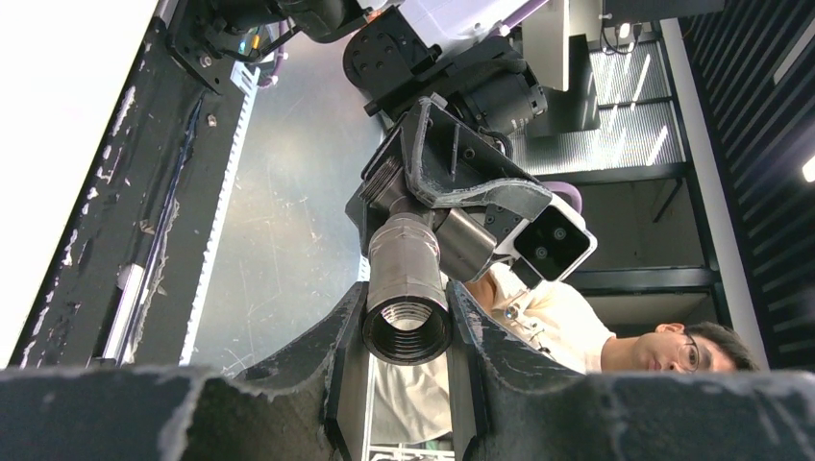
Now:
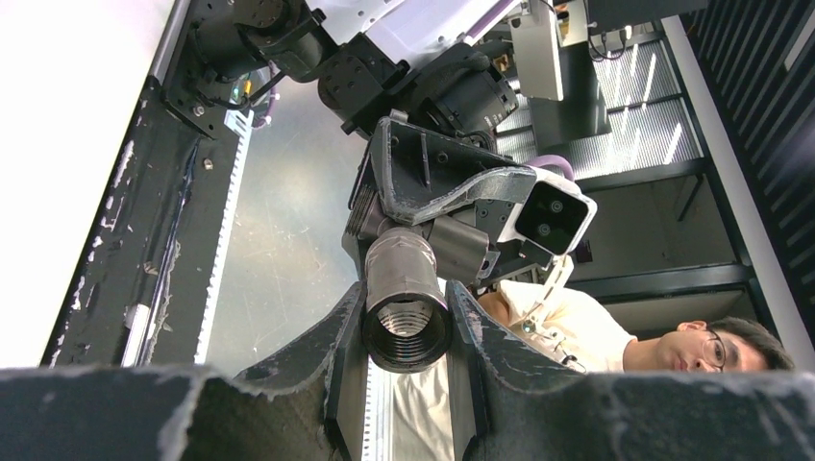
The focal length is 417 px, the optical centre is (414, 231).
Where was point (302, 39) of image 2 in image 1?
[327, 0]
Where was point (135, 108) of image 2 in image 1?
[139, 50]
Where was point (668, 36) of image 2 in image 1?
[665, 37]
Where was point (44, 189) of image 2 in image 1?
[36, 130]
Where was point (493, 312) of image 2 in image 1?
[482, 297]
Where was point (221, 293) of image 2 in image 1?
[217, 258]
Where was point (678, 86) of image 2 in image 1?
[668, 89]
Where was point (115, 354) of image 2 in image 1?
[107, 316]
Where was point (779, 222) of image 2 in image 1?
[749, 231]
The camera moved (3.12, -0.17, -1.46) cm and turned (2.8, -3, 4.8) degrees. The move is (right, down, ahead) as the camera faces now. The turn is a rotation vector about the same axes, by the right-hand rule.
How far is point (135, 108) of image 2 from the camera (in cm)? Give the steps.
Match in image 1: (139, 50)
Lens distortion: small
Without the rotation = (139, 50) rotated by (-2.8, 3, -4.8) degrees = (161, 100)
Parallax in x = 161 − 135 = 26 px
Pixels from centre = 161 − 414 = -253 px
Depth = (focal length × move right − pixels from centre × move ahead) ÷ parallax = (417 × 3.12 − (-253) × (-1.46)) ÷ 26 = (1301.04 − 369.38) ÷ 26 = 931.66 ÷ 26 = 35.8 cm
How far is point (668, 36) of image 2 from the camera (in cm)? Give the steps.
Match in image 1: (665, 37)
Lens distortion: small
Without the rotation = (665, 37) rotated by (-2.8, 3, -4.8) degrees = (673, 34)
Parallax in x = 673 − 668 = 5 px, too small to triangulate
Depth ≈ 410.4 cm
